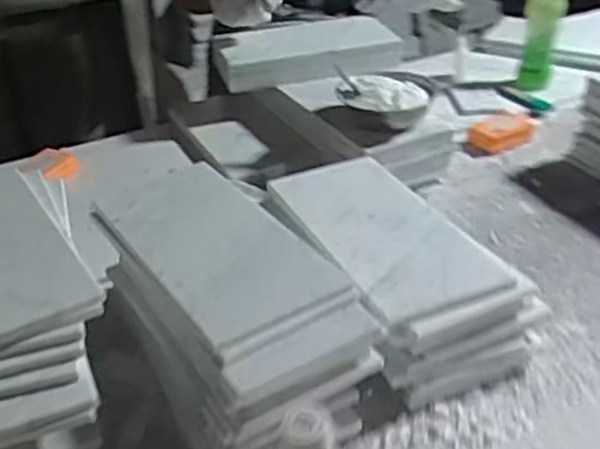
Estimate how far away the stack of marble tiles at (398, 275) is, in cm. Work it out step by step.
Opposite edges: (342, 162), (496, 382)
True size ≈ 30.8 cm
Apparent size = √((496 − 342)² + (382 − 162)²) = 269 px
Focal length ≈ 720 px
Depth = focal length × true size ÷ apparent size = 720 × 30.8 ÷ 269 = 82.4 cm
